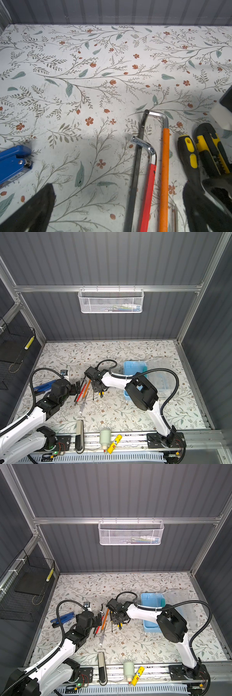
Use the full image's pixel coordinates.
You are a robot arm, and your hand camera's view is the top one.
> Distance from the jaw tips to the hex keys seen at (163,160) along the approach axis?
Approx. 0.096m.
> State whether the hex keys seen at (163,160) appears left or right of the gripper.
Hmm, right.
